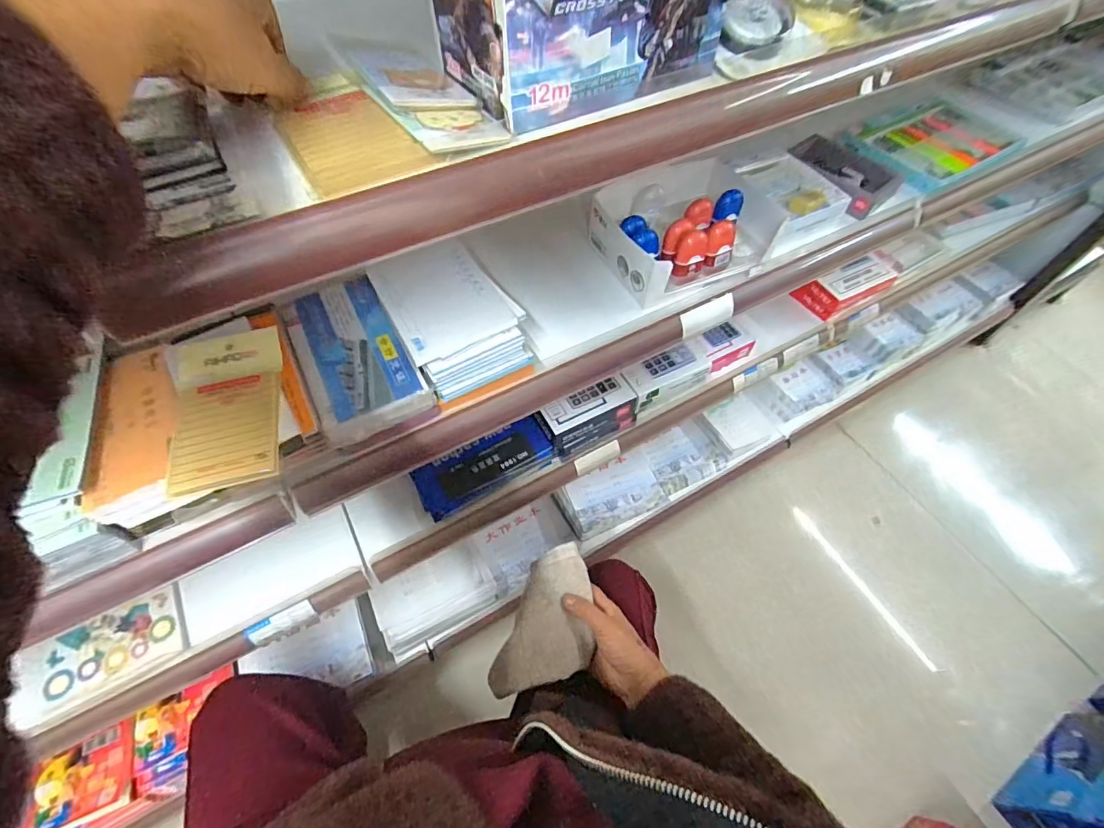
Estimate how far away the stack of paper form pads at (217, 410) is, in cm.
40.9
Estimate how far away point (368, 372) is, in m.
0.462
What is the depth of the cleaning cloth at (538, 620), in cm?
54.2
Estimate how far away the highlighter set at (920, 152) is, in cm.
77.6
